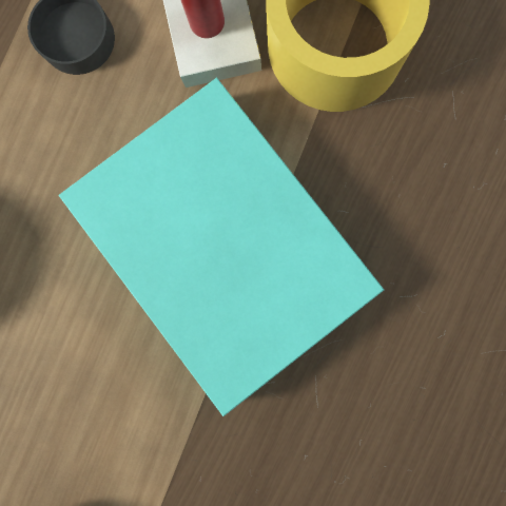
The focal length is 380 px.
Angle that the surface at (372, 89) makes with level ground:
90 deg
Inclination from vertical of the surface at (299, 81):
0 deg
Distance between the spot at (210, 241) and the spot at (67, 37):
0.190 m
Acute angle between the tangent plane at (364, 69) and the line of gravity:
89 deg
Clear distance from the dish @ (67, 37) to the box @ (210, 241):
0.074 m
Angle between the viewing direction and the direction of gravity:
5 deg
